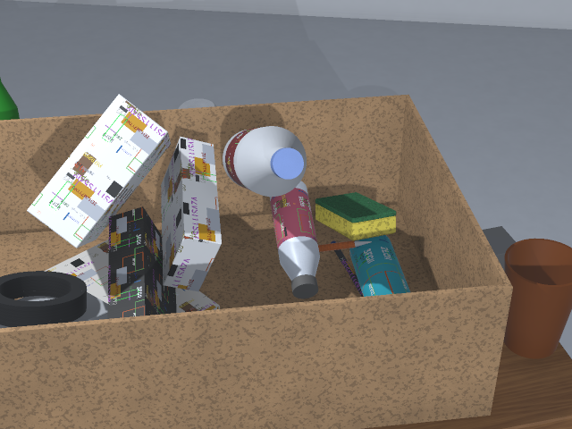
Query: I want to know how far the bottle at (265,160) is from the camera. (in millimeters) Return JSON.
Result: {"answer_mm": 915}
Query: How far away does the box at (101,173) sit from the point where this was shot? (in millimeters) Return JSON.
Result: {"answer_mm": 909}
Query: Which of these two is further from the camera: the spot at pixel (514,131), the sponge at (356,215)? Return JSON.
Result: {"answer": "spot at pixel (514,131)"}
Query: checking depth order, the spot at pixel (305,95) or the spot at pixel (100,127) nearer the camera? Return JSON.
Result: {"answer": "spot at pixel (100,127)"}
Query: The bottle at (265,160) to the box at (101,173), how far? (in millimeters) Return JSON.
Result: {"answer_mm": 165}
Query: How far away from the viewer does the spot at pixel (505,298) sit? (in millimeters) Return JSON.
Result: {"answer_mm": 858}
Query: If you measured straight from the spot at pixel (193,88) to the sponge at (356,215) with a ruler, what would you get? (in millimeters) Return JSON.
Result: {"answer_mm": 2392}
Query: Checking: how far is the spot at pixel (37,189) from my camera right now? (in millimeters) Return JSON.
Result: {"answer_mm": 1178}
